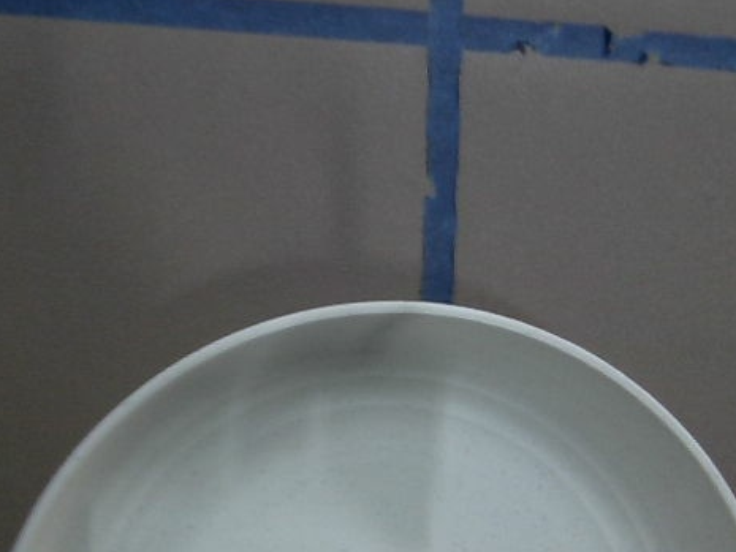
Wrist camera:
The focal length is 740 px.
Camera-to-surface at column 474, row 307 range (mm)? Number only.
212
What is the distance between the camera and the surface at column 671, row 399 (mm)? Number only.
219
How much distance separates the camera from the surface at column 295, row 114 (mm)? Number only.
209
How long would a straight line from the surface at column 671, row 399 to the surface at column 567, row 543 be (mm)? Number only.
52
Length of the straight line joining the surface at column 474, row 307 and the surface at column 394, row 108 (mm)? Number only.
61
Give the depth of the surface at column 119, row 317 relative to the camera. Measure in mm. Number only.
199
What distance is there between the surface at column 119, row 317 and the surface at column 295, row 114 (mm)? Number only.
75
